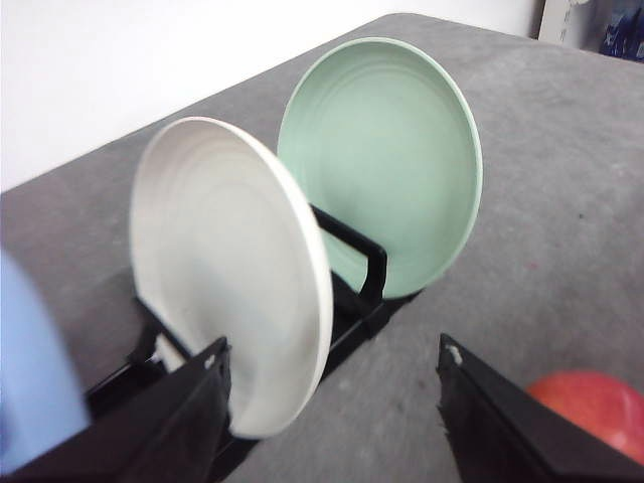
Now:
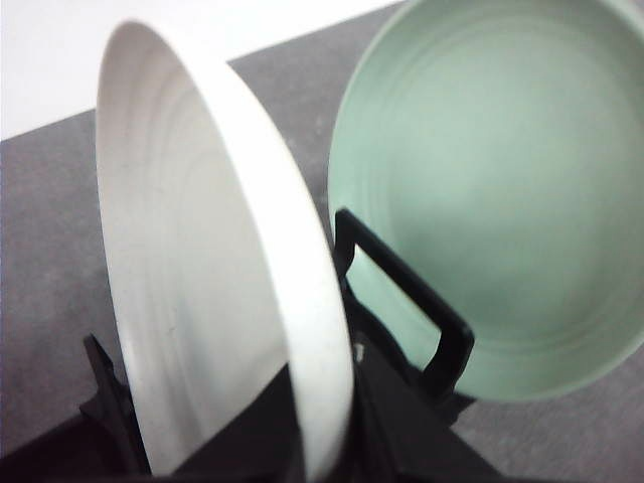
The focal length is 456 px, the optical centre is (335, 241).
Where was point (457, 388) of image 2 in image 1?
[383, 295]
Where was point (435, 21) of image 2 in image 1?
[333, 69]
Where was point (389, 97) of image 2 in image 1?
[312, 120]
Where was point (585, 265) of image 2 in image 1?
[441, 201]
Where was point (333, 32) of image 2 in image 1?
[258, 81]
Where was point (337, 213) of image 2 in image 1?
hidden
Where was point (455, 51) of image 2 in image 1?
[348, 86]
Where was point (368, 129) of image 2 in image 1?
[301, 143]
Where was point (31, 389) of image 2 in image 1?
[76, 364]
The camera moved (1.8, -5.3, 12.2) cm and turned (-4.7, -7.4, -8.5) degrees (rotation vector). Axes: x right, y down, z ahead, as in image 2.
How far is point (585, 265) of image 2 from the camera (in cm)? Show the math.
Match in image 1: (441, 201)
Lens distortion: small
Without the rotation = (441, 201) rotated by (4.7, 7.4, 8.5) degrees = (514, 182)
Disparity in y = 182 − 265 = -83 px
Pixels from centre = 182 − 241 = -59 px
Depth = (focal length × move down − pixels from centre × move ahead) / disparity = (456 × (-5.3) − (-59) × 12.2) / (-83) = (-2416.8 − (-719.8)) / (-83) = -1697 / (-83) = 20.4 cm
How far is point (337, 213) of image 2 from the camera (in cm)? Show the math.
Match in image 1: hidden, so can't triangulate
Estimated depth ≈ 27.2 cm
